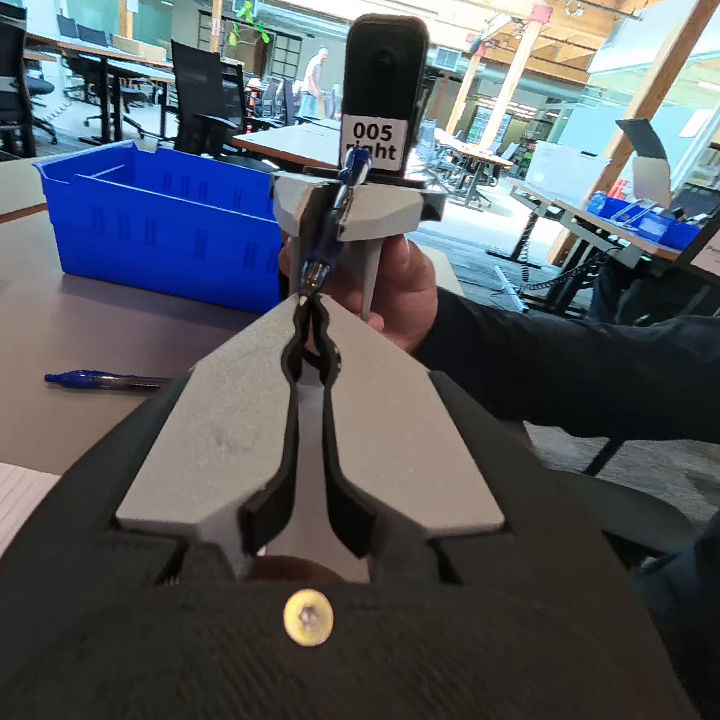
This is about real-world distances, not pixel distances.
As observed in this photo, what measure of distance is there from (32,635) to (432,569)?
2.08 inches

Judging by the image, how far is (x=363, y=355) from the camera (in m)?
0.102

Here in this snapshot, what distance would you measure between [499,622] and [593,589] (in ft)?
0.057

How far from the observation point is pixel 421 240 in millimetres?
3992

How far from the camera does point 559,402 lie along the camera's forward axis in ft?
1.218

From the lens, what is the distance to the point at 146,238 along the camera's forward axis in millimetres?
348

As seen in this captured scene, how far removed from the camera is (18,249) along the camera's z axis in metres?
0.374

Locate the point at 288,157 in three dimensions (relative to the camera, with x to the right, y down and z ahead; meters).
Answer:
(-0.318, -0.868, 1.649)

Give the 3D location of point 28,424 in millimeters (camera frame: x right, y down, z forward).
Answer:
(-201, 38, 226)

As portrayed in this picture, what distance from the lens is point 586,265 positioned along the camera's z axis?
7.786 ft

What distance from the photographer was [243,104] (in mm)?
2740

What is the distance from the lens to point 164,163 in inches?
19.03

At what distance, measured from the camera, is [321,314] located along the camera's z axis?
0.391ft

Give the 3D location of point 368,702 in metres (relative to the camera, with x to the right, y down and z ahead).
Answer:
(0.000, 0.036, 0.046)

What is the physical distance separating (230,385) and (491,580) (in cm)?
5.9

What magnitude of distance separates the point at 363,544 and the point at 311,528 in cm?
17.2
